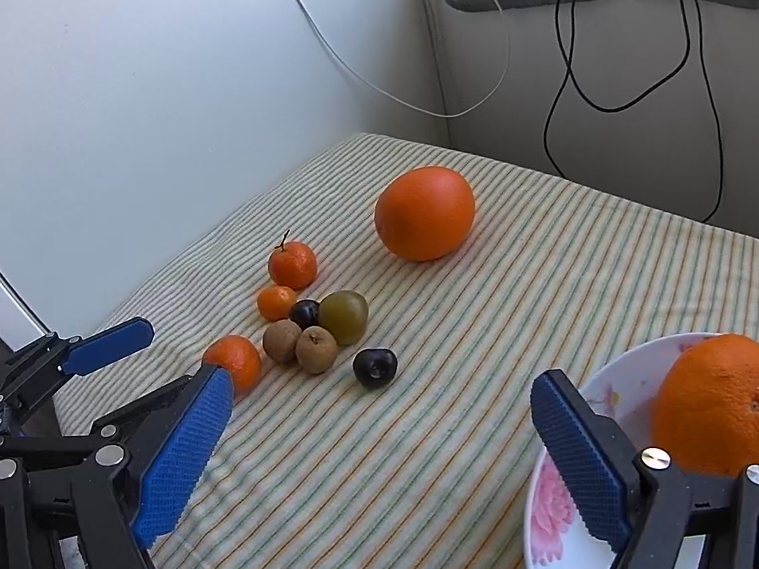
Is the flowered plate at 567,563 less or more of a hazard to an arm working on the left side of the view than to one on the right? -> less
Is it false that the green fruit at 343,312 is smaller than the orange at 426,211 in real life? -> no
